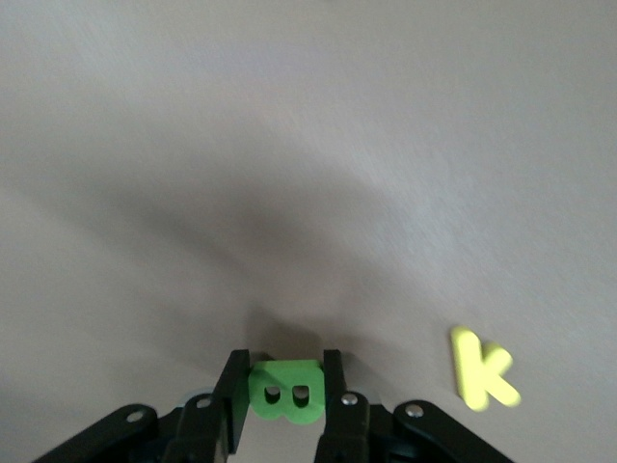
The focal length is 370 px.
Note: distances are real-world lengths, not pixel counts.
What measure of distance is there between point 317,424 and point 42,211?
0.150m

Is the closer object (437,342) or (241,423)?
(241,423)

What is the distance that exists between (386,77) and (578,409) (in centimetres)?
16.4

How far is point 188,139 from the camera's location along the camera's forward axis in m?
0.154

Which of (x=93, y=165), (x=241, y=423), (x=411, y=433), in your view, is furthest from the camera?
(x=93, y=165)

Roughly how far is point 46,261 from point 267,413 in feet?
0.375

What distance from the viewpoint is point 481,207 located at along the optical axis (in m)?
0.154

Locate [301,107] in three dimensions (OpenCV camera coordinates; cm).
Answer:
(-0.4, -5.1, 15.2)

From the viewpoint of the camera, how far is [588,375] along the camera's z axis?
159 millimetres

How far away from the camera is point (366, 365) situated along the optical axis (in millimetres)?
161

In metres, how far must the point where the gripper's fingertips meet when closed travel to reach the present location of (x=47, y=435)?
0.112

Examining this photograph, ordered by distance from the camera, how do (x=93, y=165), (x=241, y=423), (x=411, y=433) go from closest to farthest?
(x=411, y=433), (x=241, y=423), (x=93, y=165)

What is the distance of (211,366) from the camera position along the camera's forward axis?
6.38 inches

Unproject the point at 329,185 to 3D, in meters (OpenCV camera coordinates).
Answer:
(0.008, -0.020, 0.155)

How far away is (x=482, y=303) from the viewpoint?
0.158 m

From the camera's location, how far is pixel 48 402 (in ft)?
0.542

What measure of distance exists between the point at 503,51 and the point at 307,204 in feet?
0.330

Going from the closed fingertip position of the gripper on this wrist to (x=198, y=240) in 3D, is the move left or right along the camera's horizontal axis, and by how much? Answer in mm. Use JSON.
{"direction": "left", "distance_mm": 37}

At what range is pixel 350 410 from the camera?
111 mm

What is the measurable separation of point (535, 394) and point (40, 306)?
0.718 ft

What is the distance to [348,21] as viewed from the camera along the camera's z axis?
149 millimetres

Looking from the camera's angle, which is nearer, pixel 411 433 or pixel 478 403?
pixel 411 433

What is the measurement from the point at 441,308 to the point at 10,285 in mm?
187

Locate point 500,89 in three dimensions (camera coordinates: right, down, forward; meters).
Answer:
(0.077, -0.058, 0.150)

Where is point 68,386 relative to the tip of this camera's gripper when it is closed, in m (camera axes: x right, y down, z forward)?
(-0.097, 0.008, 0.000)

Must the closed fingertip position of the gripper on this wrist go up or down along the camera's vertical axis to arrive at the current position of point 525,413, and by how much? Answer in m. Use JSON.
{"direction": "down", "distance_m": 0.019}

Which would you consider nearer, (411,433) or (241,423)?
(411,433)
